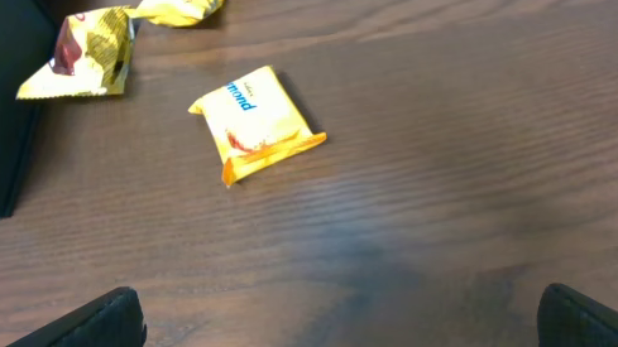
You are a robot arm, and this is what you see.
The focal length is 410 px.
(1) Is the gripper going to be short of the yellow Le-mond packet at pixel (x=257, y=124) even after moving 40 centimeters in the direction it points?
[A] No
[B] Yes
Solution: A
(2) side-to-side offset of the yellow Le-mond packet at pixel (x=257, y=124) from fingertips
[A] left 4.4 centimeters
[B] right 4.4 centimeters
Solution: A
(3) I want to point straight at the yellow snack at pixel (x=86, y=70). In my camera view, up or down?
[A] up
[B] down
Solution: A
(4) How far left/right must the TCP travel to sit in line with the yellow snack at pixel (x=86, y=70)?
[A] left 15.9 centimeters
[B] right 15.9 centimeters
Solution: A
(5) how far ahead of the gripper tips is the yellow snack at pixel (x=86, y=70) along its axis
[A] 69.9 centimeters
[B] 134.1 centimeters
[C] 19.0 centimeters
[D] 36.4 centimeters
Solution: C
